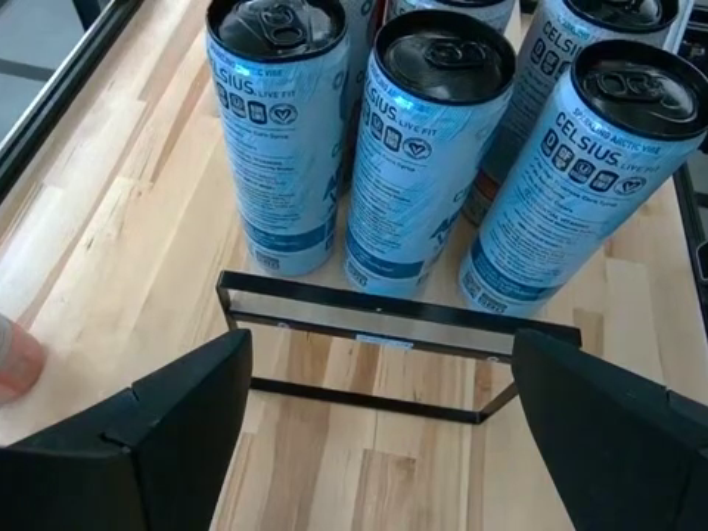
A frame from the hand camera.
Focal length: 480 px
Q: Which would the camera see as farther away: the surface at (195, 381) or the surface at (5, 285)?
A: I'd go with the surface at (5, 285).
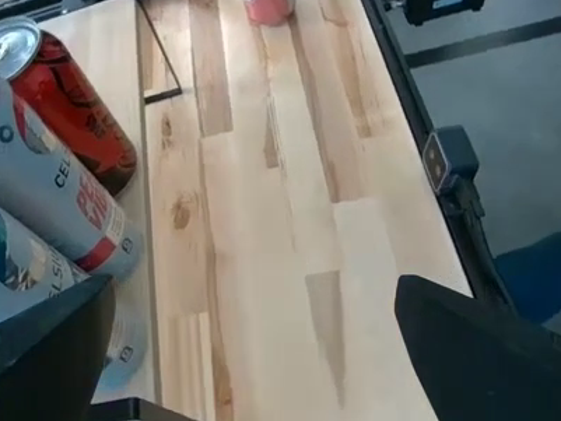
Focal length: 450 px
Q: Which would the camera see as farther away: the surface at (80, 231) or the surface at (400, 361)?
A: I'd go with the surface at (400, 361).
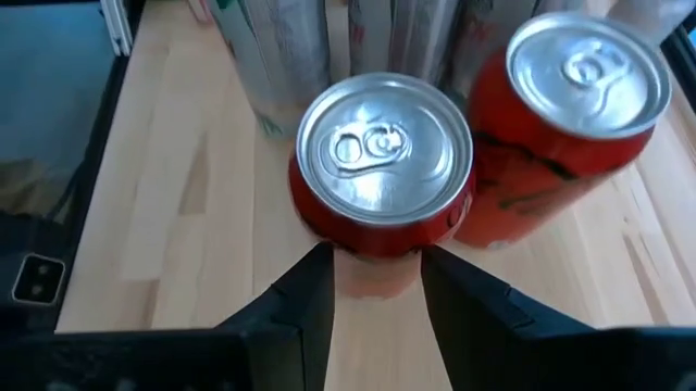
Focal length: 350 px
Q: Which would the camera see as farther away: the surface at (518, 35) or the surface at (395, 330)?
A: I'd go with the surface at (395, 330).
